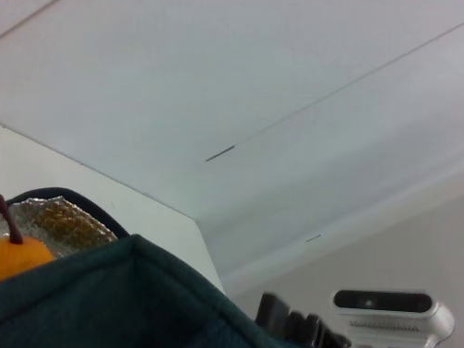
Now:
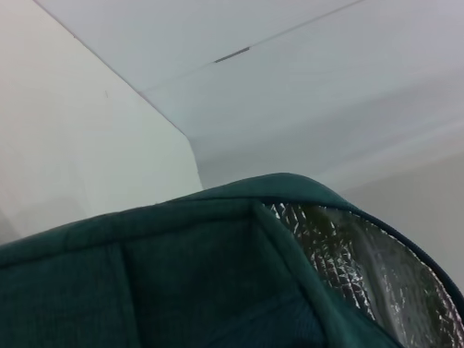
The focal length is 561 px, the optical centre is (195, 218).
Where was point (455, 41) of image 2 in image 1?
[421, 111]
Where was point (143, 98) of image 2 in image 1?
[148, 196]
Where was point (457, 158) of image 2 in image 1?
[461, 198]
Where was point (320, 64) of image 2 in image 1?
[300, 147]
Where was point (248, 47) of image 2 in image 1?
[235, 144]
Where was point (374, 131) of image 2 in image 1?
[369, 189]
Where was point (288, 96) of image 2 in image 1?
[278, 175]
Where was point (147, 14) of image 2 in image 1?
[139, 138]
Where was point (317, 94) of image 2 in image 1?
[305, 169]
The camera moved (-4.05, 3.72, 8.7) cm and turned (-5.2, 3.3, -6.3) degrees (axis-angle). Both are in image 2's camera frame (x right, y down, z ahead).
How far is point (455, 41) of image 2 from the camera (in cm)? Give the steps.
Match in image 1: (421, 111)
Lens distortion: small
Corrected for the turn = (421, 111) rotated by (5.2, -3.3, 6.3) degrees = (401, 84)
Parallax in x = 401 - 455 = -54 px
Pixels from centre = 401 - 195 = 206 px
Depth = (focal length × move right - pixels from centre × move ahead) / parallax = (561 × (-4.05) - 206 × 8.7) / (-54) = (-2272.05 - 1792.2) / (-54) = -4064.25 / (-54) = 75.3 cm
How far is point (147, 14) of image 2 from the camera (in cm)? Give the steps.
Match in image 1: (139, 138)
Lens distortion: small
Corrected for the turn = (139, 138) rotated by (5.2, -3.3, 6.3) degrees = (117, 77)
Parallax in y = 77 - 14 = 63 px
Pixels from centre = 77 - 218 = -141 px
Depth = (focal length × move down - pixels from centre × move ahead) / parallax = (561 × 3.72 - (-141) × 8.7) / 63 = (2086.92 - (-1226.7)) / 63 = 3313.62 / 63 = 52.6 cm
